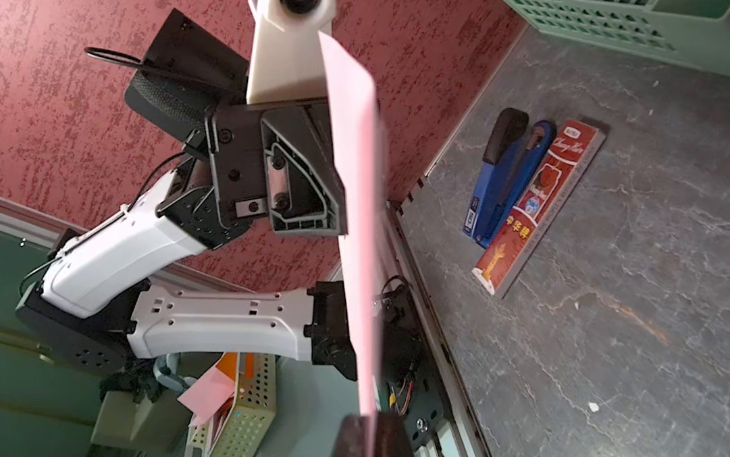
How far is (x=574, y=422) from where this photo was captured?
1.286 ft

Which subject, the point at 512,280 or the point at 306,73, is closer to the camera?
the point at 306,73

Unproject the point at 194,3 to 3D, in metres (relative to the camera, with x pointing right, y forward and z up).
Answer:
(-0.243, 0.621, 0.300)

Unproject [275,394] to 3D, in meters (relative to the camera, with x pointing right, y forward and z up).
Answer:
(-0.176, 0.934, -0.300)

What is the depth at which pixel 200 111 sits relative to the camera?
1.009 feet

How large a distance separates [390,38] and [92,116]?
47.2cm

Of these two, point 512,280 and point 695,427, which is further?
point 512,280

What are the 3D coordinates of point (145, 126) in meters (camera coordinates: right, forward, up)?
(-0.345, 0.704, 0.153)

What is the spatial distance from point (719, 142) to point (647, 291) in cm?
12.5

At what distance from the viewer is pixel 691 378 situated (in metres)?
0.326

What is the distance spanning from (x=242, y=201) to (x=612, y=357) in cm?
31.7

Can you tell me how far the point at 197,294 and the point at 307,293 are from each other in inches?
4.99

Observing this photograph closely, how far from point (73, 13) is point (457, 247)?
1.978 ft

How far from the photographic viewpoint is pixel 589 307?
412 millimetres

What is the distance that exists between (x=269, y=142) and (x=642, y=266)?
0.323 metres

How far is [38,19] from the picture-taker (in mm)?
602

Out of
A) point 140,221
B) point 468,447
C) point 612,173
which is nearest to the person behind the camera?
point 140,221

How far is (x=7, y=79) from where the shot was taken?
635mm

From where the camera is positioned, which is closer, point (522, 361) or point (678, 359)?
point (678, 359)

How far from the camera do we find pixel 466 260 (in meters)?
0.580

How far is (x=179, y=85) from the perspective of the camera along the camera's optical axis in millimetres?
295

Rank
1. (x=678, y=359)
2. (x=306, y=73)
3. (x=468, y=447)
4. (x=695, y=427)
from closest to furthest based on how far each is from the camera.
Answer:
(x=306, y=73), (x=695, y=427), (x=678, y=359), (x=468, y=447)

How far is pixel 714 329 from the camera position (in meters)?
0.324
